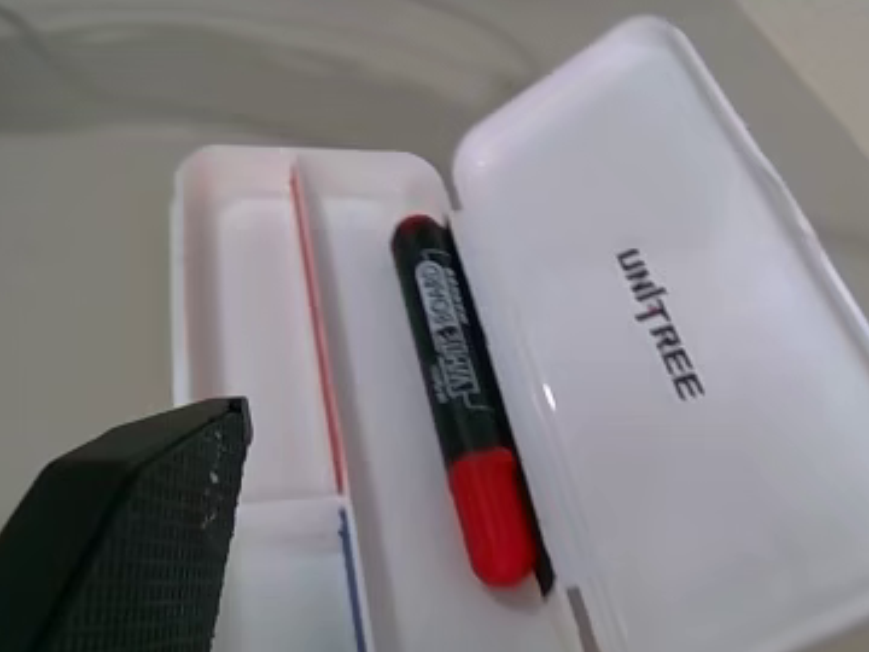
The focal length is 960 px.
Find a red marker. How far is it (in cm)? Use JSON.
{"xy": [450, 344], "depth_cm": 26.5}
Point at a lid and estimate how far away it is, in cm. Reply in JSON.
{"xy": [696, 375], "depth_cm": 24.0}
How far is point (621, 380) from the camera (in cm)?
25.3
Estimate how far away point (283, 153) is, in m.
0.314
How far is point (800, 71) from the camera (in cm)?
45.5
